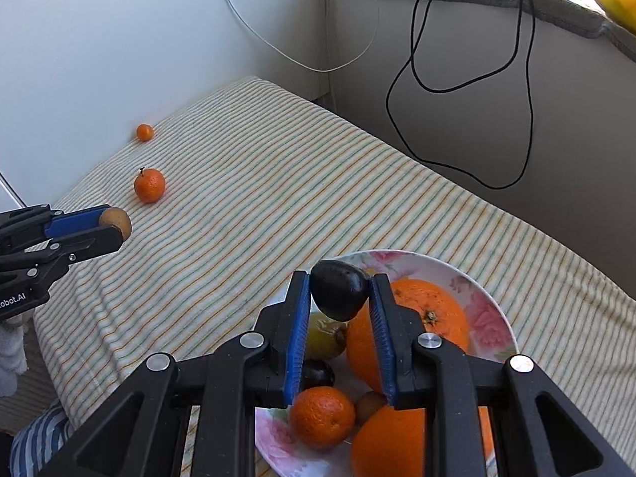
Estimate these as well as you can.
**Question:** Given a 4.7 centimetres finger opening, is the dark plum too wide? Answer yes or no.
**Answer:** No.

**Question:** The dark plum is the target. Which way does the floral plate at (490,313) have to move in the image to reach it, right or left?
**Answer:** left

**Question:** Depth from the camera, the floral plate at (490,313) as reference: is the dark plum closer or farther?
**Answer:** closer

